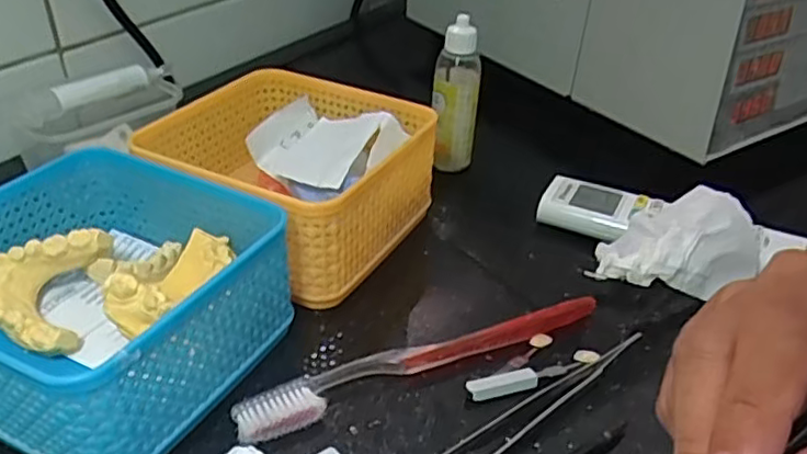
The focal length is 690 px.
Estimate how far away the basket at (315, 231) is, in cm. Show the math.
Opposite edges: (142, 126), (339, 304)
True size across the line of sight ~ 15.3 cm
Size in the image = sqrt((339 - 142)**2 + (304 - 126)**2) = 266 px
Distance from the camera = focal length * true size / size in the image = 690 * 15.3 / 266 = 39.7 cm
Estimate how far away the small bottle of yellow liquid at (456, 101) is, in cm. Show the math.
Opposite edges: (464, 12), (446, 172)
True size across the line of sight ~ 11.6 cm
Size in the image = sqrt((464 - 446)**2 + (172 - 12)**2) = 161 px
Distance from the camera = focal length * true size / size in the image = 690 * 11.6 / 161 = 49.7 cm
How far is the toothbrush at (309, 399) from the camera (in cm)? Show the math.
Opposite edges: (237, 433), (593, 298)
True size across the line of sight ~ 18.0 cm
Size in the image = sqrt((593 - 237)**2 + (433 - 298)**2) = 381 px
Distance from the camera = focal length * true size / size in the image = 690 * 18.0 / 381 = 32.6 cm
